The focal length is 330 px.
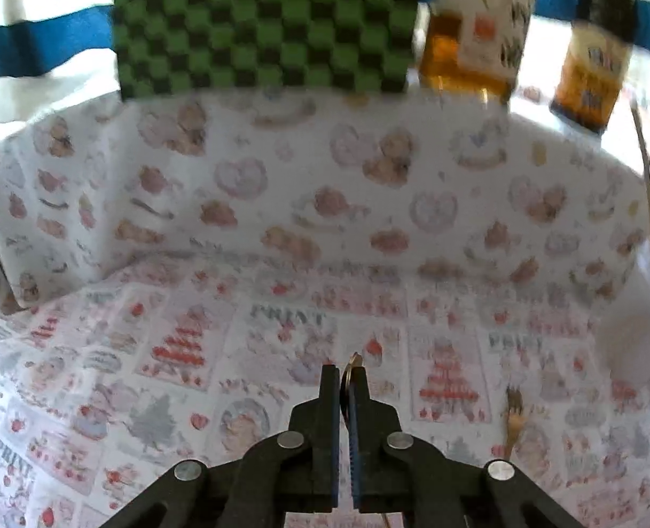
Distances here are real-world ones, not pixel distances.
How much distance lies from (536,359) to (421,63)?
23.0 centimetres

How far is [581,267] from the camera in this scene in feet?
0.799

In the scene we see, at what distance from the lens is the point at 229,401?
0.561 feet

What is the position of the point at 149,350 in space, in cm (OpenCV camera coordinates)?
(-11.8, 5.5, 19.2)

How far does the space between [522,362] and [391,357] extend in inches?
4.00

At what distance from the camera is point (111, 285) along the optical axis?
24.5cm

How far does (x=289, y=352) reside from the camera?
201 mm

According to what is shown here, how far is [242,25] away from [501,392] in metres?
0.266

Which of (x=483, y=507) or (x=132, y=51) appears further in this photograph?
(x=132, y=51)

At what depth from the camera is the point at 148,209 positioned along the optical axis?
22.9 cm

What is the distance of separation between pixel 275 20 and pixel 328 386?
0.169 meters

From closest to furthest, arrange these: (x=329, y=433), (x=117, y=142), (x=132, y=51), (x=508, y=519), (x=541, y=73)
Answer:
(x=508, y=519) → (x=329, y=433) → (x=132, y=51) → (x=117, y=142) → (x=541, y=73)

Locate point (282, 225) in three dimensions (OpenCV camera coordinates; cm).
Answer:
(-3.1, -2.8, 23.8)

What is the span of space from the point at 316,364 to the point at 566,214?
227 mm

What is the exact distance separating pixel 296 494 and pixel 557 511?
0.059 metres

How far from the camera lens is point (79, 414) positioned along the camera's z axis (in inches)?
5.79

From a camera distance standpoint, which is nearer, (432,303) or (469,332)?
(469,332)

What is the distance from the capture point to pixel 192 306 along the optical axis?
225 millimetres

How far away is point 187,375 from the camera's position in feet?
0.593

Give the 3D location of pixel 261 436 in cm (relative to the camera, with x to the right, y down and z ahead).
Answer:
(-3.5, 9.2, 15.6)

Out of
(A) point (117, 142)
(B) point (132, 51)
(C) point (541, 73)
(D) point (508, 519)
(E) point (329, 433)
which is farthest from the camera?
(C) point (541, 73)

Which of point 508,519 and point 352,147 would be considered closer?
point 508,519

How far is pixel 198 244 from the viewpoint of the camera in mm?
253
